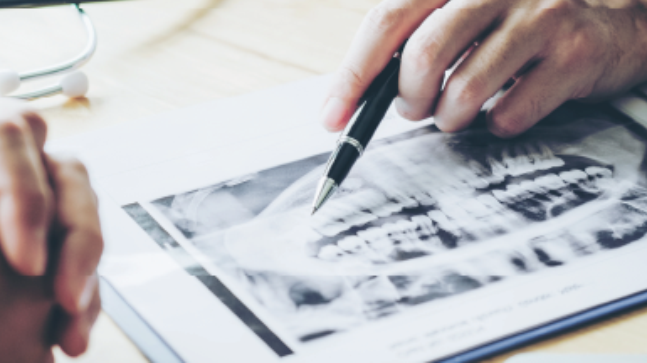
Does the black pen at <358, 130> measure wider than 0.03 m across? Format: JSON
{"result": false}
